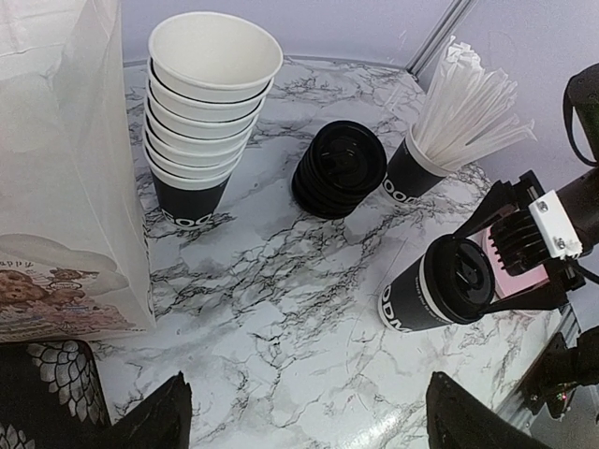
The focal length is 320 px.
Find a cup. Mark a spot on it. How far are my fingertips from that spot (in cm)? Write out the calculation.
Where the fingertips would meet: at (308, 395), depth ≈ 9.3 cm
Cup: at (413, 173), depth ≈ 39.3 cm
Forward = object depth − fingertip depth = 39.3 − 9.3 = 30.0 cm
Right of the fingertips ≈ 14.0 cm
Down from the fingertips ≈ -12.8 cm
Distance = √(forward² + right² + down²) = √(30.0² + 14.0² + (-12.8)²) = 35.5 cm
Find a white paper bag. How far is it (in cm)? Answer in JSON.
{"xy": [76, 280], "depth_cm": 13.5}
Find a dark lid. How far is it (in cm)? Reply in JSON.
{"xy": [459, 270], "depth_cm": 25.4}
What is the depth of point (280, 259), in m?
0.354
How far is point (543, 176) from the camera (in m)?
0.558
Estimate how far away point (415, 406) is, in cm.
32.0
